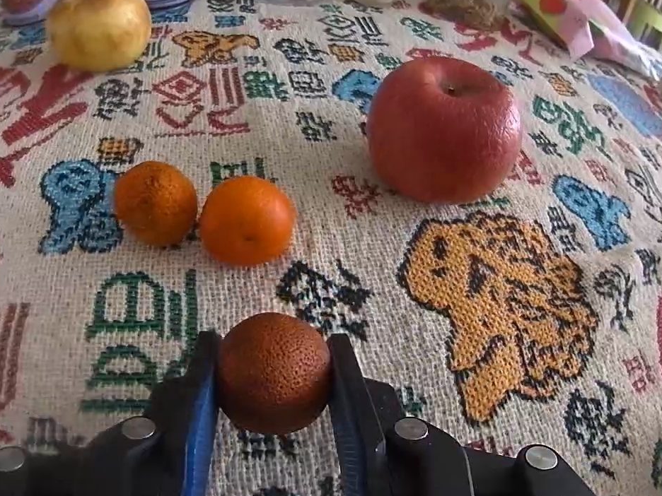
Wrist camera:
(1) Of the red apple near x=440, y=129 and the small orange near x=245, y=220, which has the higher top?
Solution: red apple
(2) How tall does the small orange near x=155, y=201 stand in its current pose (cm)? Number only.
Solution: 3
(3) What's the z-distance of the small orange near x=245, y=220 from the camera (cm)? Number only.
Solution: 14
